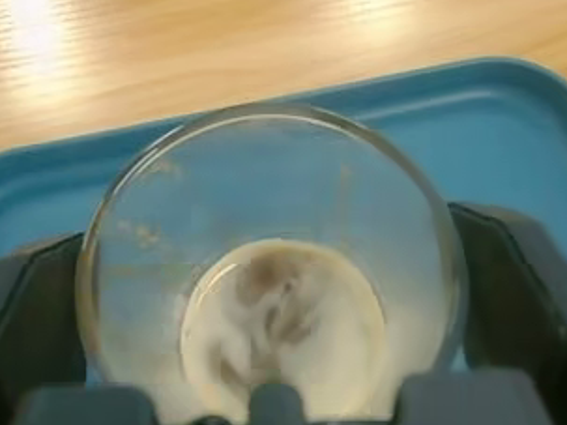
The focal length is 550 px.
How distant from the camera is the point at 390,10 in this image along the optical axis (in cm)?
24.2

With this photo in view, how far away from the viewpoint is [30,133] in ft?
0.708

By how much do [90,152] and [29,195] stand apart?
0.091 ft

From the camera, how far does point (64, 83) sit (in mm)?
225

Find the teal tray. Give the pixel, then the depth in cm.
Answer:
[551, 141], 21.5 cm

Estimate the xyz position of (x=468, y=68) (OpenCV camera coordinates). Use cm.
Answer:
(6.9, -5.3, 21.7)

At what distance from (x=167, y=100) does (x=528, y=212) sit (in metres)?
0.142

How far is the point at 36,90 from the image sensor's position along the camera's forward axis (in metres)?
0.224

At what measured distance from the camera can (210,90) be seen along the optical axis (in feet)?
0.738

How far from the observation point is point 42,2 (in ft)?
0.794

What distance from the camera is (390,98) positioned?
21.7cm

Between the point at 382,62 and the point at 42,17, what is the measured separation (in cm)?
14.3

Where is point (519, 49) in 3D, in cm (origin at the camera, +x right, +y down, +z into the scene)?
(9.5, -6.5, 23.5)

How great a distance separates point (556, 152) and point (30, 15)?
217 mm

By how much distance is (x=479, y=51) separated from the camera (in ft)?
0.767

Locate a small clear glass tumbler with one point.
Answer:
(268,263)
